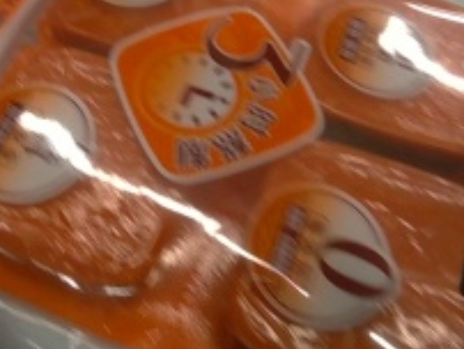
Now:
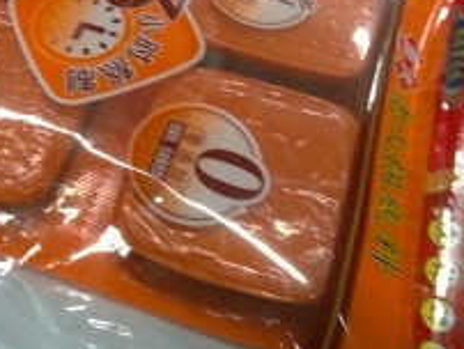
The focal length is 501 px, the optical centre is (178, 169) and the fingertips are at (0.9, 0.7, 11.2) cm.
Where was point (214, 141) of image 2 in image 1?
[338, 229]
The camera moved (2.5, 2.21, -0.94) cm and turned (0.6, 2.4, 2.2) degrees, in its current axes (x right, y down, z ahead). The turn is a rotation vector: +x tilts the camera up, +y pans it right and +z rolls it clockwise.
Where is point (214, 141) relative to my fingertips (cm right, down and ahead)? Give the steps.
In image 1: (338, 229)
Lens distortion: small
With the camera's turn undone = (338, 229) rotated by (-0.6, -2.4, -2.2) degrees = (318, 228)
Shift in x = 318 - 214 = 104 px
Pixels from centre = 318 - 178 = 140 px
Depth = (focal length * move right - pixels from centre * move ahead) / shift = (501 * 2.5 - 140 * (-0.94)) / 104 = (1252.5 - (-131.6)) / 104 = 1384.1 / 104 = 13.3 cm
Right of the camera = (x - centre x) * depth / focal length = (214 - 178) * 13.3 / 501 = 1.0 cm
Down from the camera = (y - centre y) * depth / focal length = (141 - 169) * 13.3 / 501 = -0.7 cm
Offset = (right, down, depth) - fingertips = (1.0, -0.7, 13.3) - (0.9, 0.7, 11.2) = (0.1, -1.4, 2.1) cm
Would closing now pinch that exact spot? no
